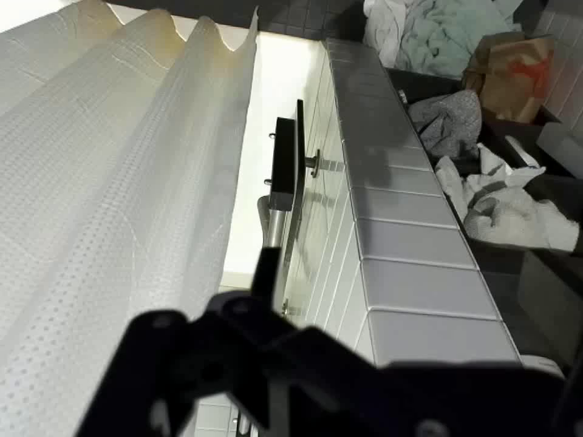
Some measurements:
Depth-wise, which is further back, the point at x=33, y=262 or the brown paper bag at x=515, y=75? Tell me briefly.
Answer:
The brown paper bag at x=515, y=75 lies farther out.
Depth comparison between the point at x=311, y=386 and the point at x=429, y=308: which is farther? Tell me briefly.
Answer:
The point at x=429, y=308 is more distant.
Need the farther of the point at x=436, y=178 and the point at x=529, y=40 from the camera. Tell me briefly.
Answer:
Probably the point at x=529, y=40.
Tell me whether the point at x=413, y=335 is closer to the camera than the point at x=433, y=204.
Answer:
yes
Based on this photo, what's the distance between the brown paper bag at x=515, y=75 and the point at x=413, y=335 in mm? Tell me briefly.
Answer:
About 852 millimetres apart.
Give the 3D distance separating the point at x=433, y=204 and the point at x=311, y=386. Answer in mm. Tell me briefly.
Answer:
The distance is about 548 millimetres.
